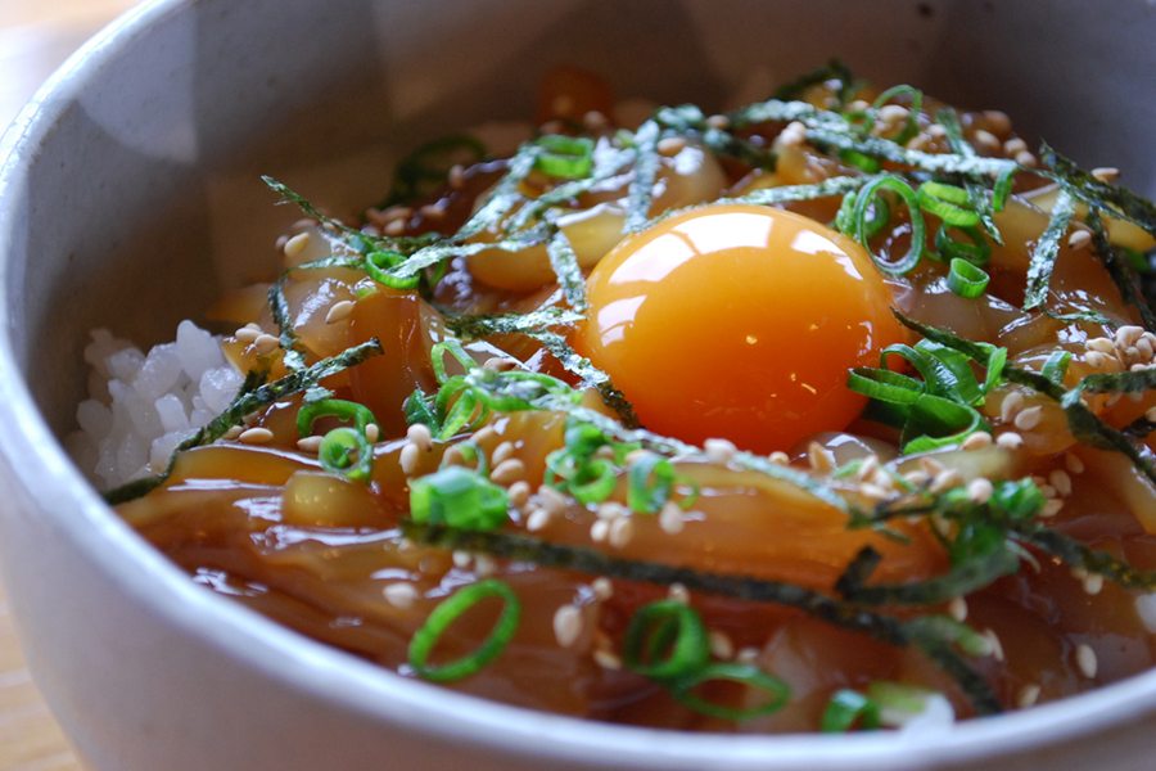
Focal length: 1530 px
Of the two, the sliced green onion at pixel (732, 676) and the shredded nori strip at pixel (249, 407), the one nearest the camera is the sliced green onion.
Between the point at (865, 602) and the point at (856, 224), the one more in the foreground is the point at (865, 602).
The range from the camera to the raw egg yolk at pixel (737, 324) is 18 centimeters.
